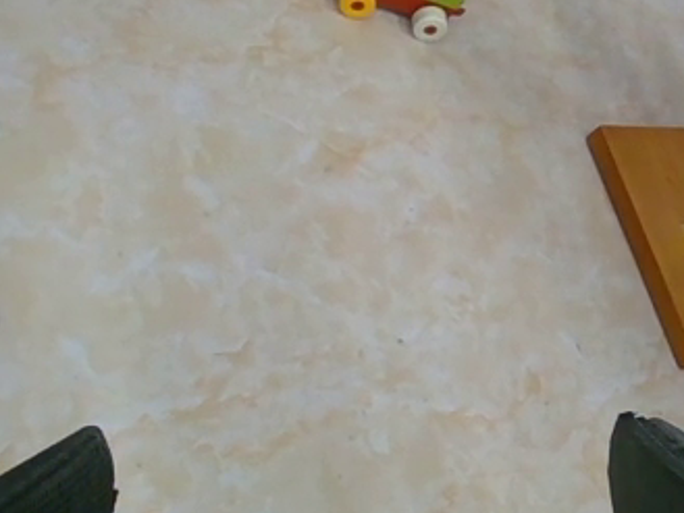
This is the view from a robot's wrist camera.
| depth at the point at (x=545, y=491) | 580 mm |
| depth to the point at (x=23, y=264) | 494 mm |
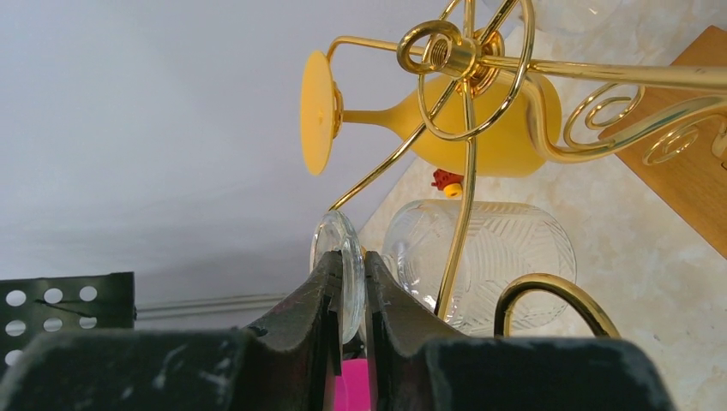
| depth at the point at (x=126, y=92) | 445 mm |
| depth to the point at (x=678, y=203) | 319 mm |
